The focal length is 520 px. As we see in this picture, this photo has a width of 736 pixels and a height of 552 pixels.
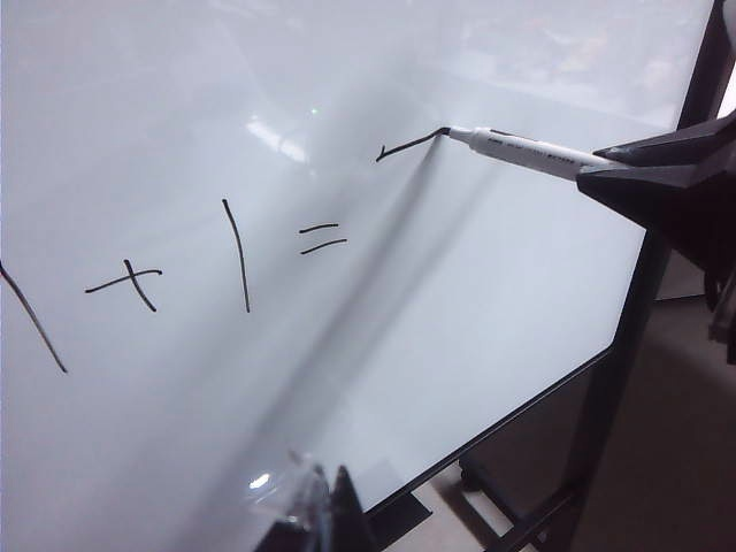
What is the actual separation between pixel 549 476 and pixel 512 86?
1.145m

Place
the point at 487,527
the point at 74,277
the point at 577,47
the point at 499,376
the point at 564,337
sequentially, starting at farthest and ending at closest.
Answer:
the point at 487,527
the point at 564,337
the point at 499,376
the point at 577,47
the point at 74,277

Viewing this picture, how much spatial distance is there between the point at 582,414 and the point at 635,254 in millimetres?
309

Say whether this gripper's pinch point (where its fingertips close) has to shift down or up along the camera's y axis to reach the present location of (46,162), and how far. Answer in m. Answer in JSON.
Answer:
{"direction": "up", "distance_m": 0.083}

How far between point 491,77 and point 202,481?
1.033 feet

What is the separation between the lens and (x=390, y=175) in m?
0.312

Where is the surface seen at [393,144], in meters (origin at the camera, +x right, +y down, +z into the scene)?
(0.009, -0.077, 0.302)

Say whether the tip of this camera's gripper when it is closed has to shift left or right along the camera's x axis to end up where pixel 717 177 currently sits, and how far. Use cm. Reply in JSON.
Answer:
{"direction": "right", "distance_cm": 14.2}

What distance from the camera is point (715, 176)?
20.5cm

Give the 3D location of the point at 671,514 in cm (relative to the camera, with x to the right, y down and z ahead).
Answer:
(65.2, 52.8, 116.5)

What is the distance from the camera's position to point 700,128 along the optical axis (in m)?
0.243

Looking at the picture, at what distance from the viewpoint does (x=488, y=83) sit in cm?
32.2

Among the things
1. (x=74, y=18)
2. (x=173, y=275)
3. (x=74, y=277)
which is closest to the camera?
(x=74, y=18)

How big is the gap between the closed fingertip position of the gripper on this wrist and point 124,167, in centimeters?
18.4

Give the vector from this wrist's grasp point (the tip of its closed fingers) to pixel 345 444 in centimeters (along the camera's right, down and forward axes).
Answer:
(-1.6, 9.5, 32.2)

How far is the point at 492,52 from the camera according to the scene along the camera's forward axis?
313 millimetres

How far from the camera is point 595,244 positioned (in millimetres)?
497

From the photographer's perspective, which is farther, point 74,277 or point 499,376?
point 499,376

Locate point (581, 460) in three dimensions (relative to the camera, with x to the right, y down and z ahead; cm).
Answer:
(32.3, 29.1, 83.2)

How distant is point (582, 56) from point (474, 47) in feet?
0.338

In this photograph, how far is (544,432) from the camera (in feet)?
4.448

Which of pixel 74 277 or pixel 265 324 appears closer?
pixel 74 277

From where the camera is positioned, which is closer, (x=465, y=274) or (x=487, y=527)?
(x=465, y=274)

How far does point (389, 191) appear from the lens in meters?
0.317

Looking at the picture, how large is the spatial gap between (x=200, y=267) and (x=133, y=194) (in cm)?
5.0

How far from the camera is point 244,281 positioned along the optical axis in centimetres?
28.6

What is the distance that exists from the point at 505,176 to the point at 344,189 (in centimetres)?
13.6
